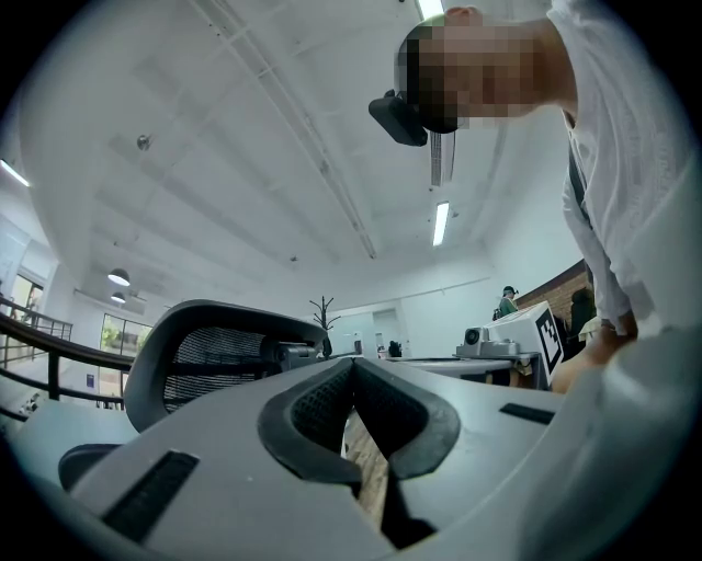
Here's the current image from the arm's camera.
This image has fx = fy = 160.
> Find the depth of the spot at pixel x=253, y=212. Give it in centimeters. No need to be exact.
Maybe 327 centimeters.
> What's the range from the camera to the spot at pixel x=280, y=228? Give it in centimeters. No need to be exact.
387 centimeters, roughly.
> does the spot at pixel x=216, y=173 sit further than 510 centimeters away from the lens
nope
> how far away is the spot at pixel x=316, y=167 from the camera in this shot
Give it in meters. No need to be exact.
Looks like 2.40 meters.
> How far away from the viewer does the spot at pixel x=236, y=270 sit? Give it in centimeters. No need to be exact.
About 497 centimeters from the camera.
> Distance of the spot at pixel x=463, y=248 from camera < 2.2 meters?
nope
